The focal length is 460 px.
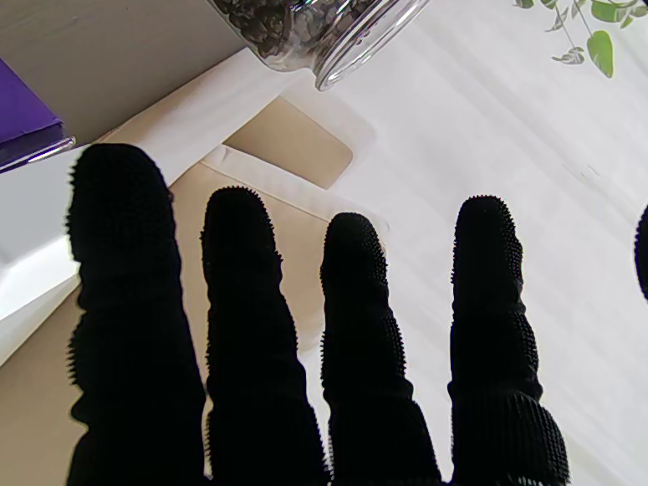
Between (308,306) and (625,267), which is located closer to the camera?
(308,306)

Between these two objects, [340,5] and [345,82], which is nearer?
[340,5]

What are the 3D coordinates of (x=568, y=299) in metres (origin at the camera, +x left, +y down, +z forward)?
(-0.309, 0.070, 0.561)

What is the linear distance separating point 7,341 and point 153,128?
0.23m

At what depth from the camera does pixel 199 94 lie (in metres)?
0.50

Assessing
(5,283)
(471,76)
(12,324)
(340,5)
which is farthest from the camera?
(471,76)

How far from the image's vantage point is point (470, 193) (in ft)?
1.85

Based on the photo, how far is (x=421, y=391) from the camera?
48.0cm

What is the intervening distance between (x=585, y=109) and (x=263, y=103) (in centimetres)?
49.9

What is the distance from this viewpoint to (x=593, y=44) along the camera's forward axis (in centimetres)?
72.8

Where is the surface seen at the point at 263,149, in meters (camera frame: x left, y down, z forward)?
(0.065, -0.104, 0.507)

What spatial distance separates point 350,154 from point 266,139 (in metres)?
0.10

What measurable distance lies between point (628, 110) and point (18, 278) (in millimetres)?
839

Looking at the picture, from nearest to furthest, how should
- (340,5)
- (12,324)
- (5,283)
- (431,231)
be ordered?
1. (5,283)
2. (340,5)
3. (12,324)
4. (431,231)

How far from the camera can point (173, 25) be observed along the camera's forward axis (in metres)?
0.39

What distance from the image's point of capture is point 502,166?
1.943 ft

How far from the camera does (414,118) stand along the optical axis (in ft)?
1.88

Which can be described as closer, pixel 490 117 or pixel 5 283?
pixel 5 283

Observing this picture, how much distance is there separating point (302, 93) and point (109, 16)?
0.841 feet

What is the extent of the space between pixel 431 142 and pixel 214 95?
26.8 cm

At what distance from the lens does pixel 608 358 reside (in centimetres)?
55.2

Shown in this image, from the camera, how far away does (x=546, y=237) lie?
0.58 m

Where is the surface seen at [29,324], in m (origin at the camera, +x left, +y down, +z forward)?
(0.252, 0.070, 0.408)
